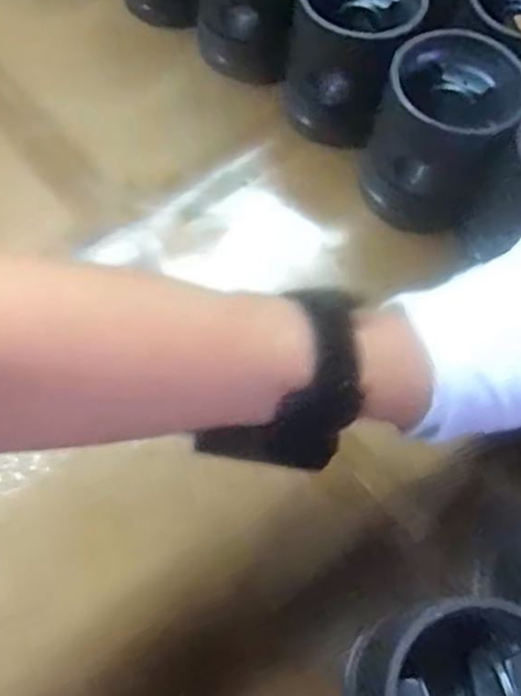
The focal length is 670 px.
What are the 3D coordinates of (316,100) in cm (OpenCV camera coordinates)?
(4.4, -19.5, 52.6)

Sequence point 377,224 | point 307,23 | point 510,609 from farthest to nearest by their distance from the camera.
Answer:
point 377,224
point 307,23
point 510,609

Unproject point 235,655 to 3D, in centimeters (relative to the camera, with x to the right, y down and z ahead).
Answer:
(-1.5, 19.0, 41.8)

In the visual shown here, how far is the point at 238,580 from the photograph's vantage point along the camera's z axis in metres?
0.439

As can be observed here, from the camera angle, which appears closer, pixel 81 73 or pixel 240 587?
pixel 240 587

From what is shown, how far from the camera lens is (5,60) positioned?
1.897ft

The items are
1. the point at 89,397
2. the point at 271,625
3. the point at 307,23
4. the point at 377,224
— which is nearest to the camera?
the point at 89,397

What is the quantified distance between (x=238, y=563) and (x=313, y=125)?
343 millimetres

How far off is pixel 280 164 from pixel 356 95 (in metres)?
0.078

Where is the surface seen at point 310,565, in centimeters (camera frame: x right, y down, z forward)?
(3.2, 14.0, 43.5)

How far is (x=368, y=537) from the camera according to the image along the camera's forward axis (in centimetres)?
43.5

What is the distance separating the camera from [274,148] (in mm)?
542

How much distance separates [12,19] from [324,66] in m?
0.310

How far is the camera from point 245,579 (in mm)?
438

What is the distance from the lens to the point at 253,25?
0.540 metres

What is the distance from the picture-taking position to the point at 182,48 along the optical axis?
23.73 inches

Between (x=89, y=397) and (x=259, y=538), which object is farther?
(x=259, y=538)

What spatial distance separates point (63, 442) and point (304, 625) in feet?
0.804

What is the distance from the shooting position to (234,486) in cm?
45.9

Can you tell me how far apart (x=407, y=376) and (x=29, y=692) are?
0.313 metres

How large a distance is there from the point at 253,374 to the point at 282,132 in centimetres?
35.7

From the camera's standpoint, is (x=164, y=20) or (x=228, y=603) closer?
(x=228, y=603)

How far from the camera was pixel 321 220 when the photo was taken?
1.741 feet
